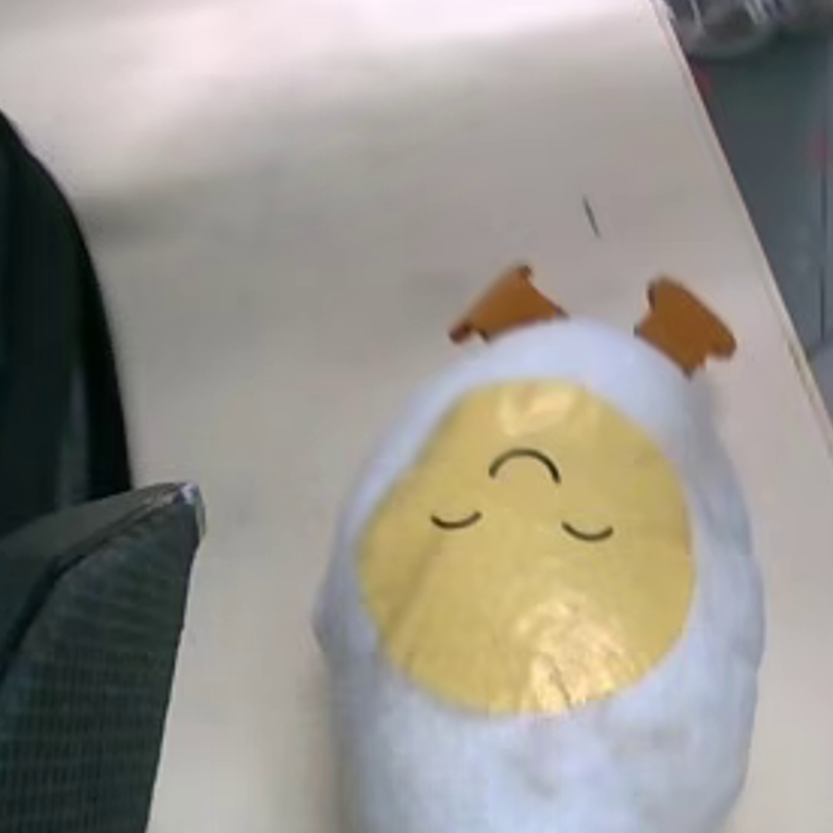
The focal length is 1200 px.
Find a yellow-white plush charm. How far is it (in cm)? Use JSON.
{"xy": [538, 620], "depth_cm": 16.8}
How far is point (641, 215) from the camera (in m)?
0.30
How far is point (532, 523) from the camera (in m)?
0.18
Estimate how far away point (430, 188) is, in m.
0.30
